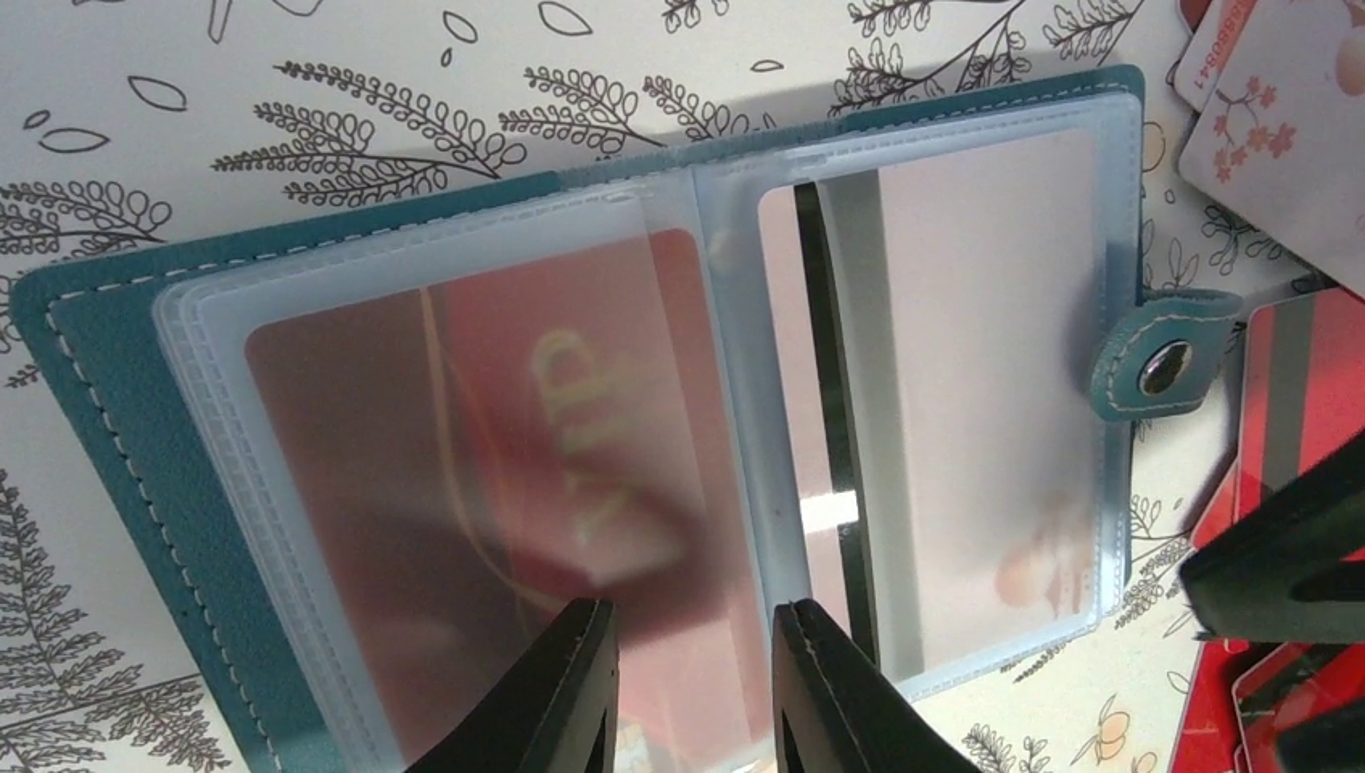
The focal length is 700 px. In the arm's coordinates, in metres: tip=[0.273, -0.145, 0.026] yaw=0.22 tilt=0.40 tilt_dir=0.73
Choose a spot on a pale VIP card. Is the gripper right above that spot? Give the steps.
Pale VIP card: at (1211, 52)
Spot straight below the gripper: (669, 589)
Offset right in the picture: about 0.106 m
Offset up in the picture: about 0.083 m
Picture right, in the arm's axes = (cos(yaw), sin(yaw)) = (cos(0.22), sin(0.22)) = (0.976, 0.218)
Picture up, in the arm's axes = (-sin(yaw), cos(yaw)) = (-0.218, 0.976)
Move = offset right * picture right + offset up * picture up = 0.106 * (0.976, 0.218) + 0.083 * (-0.218, 0.976) = (0.085, 0.104) m
Target = tip + move = (0.273, -0.145) + (0.085, 0.104) = (0.358, -0.041) m
Distance to move = sqrt(0.085^2 + 0.104^2) = 0.134 m
Lined up (within 0.02 m)? 0.134 >= 0.02, so no
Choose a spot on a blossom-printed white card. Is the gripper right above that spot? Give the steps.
Blossom-printed white card: at (1272, 160)
Spot straight below the gripper: (669, 589)
Offset right in the picture: about 0.124 m
Offset up in the picture: about 0.064 m
Picture right, in the arm's axes = (cos(yaw), sin(yaw)) = (cos(0.22), sin(0.22)) = (0.976, 0.218)
Picture up, in the arm's axes = (-sin(yaw), cos(yaw)) = (-0.218, 0.976)
Move = offset right * picture right + offset up * picture up = 0.124 * (0.976, 0.218) + 0.064 * (-0.218, 0.976) = (0.107, 0.089) m
Target = tip + move = (0.273, -0.145) + (0.107, 0.089) = (0.380, -0.056) m
Distance to move = sqrt(0.107^2 + 0.089^2) = 0.139 m
Lined up (within 0.02 m)? 0.139 >= 0.02, so no
